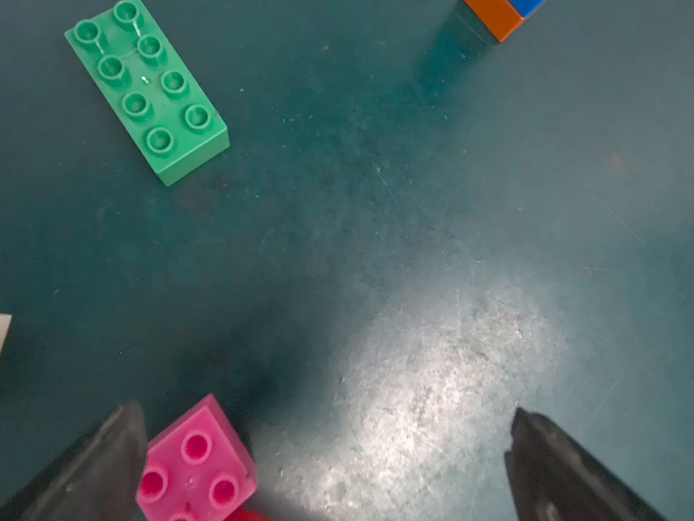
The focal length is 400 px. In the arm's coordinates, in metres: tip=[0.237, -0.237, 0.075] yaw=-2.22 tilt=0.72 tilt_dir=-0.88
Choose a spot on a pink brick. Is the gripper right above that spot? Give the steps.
Pink brick: pixel (197, 483)
Where the gripper would land: (298, 389)
Offset right in the image ~ -0.034 m
Offset up in the image ~ -0.022 m
Image right, in the arm's axes = (cos(yaw), sin(yaw)) = (cos(-2.22), sin(-2.22)) = (-0.605, -0.797)
Image up, in the arm's axes = (-sin(yaw), cos(yaw)) = (0.797, -0.605)
Move = offset right * image right + offset up * image up = -0.034 * (-0.605, -0.797) + (-0.022) * (0.797, -0.605) = (0.003, 0.040) m
Goal = tip + move = (0.237, -0.237) + (0.003, 0.040) = (0.240, -0.197) m
Distance to move = sqrt(0.003**2 + 0.040**2) = 0.040 m
Lined up (within 0.02 m)? 0.040 >= 0.02, so no
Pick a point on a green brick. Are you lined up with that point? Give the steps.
Green brick: pixel (146, 82)
Where the gripper would land: (298, 389)
Offset right in the image ~ -0.061 m
Offset up in the image ~ 0.107 m
Image right, in the arm's axes = (cos(yaw), sin(yaw)) = (cos(-2.22), sin(-2.22)) = (-0.605, -0.797)
Image up, in the arm's axes = (-sin(yaw), cos(yaw)) = (0.797, -0.605)
Move = offset right * image right + offset up * image up = -0.061 * (-0.605, -0.797) + 0.107 * (0.797, -0.605) = (0.122, -0.016) m
Goal = tip + move = (0.237, -0.237) + (0.122, -0.016) = (0.359, -0.253) m
Distance to move = sqrt(0.122**2 + (-0.016)**2) = 0.123 m
Lined up (within 0.02 m)? 0.123 >= 0.02, so no
